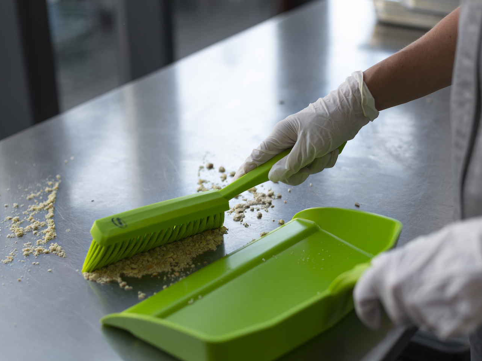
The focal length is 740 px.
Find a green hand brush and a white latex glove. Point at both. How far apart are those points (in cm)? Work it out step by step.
Green hand brush: pixel (168, 220), depth ≈ 74.7 cm
White latex glove: pixel (315, 133), depth ≈ 83.8 cm
Offset in the image plane ≈ 18.6 cm
Depth offset = 83.8 − 74.7 = 9.1 cm
Straight-line distance = √(offset in the image plane² + depth offset²) = √(18.6² + 9.1²) = 20.7 cm
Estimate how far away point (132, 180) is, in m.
0.936
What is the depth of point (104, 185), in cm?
92.1
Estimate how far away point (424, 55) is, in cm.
81.2
